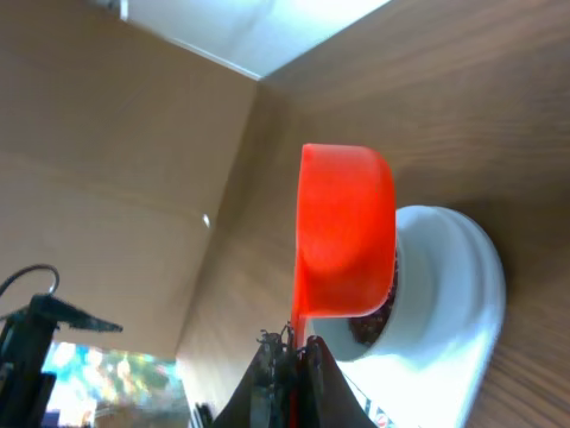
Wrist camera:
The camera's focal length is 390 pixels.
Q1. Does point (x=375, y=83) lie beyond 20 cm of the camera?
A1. yes

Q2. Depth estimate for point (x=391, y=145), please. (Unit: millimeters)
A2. 451 mm.

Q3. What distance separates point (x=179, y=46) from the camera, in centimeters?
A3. That's 99.9 cm.

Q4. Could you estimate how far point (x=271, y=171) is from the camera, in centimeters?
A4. The camera is 79.7 cm from point (x=271, y=171).

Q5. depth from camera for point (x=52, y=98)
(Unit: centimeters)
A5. Looks like 90.9 cm.

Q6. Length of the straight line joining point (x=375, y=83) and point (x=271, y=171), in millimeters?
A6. Approximately 326 mm.

